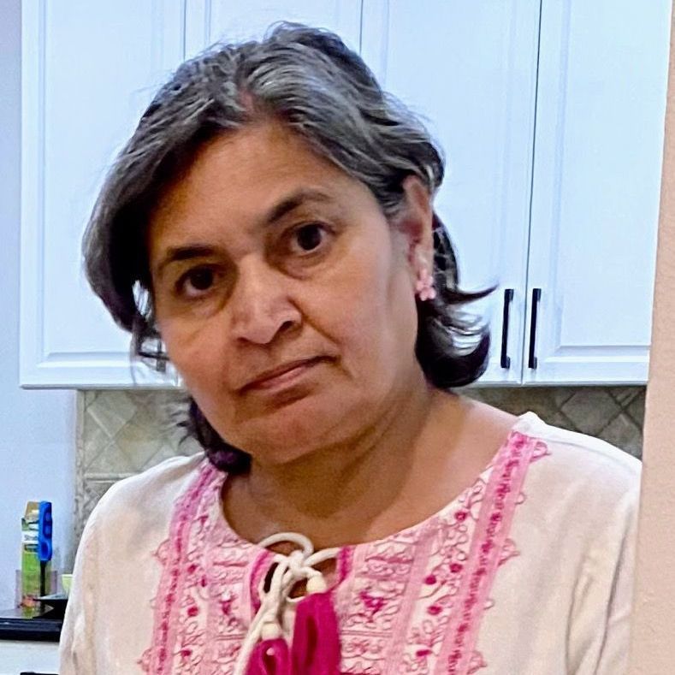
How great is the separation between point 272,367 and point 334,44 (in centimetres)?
29

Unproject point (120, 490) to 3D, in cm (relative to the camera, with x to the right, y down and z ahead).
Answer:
(-22, 16, 110)

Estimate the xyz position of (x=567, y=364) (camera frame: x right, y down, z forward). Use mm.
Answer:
(451, 52, 2084)

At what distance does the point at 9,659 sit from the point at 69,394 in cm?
71

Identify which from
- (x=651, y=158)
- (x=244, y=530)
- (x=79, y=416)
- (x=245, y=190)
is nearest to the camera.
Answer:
(x=245, y=190)

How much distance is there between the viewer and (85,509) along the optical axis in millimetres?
2547

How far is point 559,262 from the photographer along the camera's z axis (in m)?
2.08

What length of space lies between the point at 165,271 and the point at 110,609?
35cm

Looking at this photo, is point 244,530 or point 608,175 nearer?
point 244,530

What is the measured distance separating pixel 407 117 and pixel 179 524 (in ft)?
1.46

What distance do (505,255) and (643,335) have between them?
12.4 inches

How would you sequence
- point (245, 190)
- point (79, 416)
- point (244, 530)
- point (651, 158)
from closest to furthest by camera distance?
point (245, 190) → point (244, 530) → point (651, 158) → point (79, 416)

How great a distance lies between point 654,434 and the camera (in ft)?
1.31

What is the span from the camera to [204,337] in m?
0.87

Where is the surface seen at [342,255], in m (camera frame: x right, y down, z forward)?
(0.00, -0.06, 0.84)

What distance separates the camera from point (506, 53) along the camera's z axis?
6.85ft

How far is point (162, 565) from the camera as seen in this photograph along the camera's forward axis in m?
1.01

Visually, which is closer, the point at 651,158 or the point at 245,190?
the point at 245,190

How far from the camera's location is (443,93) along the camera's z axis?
2.11m

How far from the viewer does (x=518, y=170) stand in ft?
6.88

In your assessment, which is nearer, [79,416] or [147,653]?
[147,653]

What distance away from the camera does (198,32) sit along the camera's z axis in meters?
2.22

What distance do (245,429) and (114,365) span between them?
4.61 feet
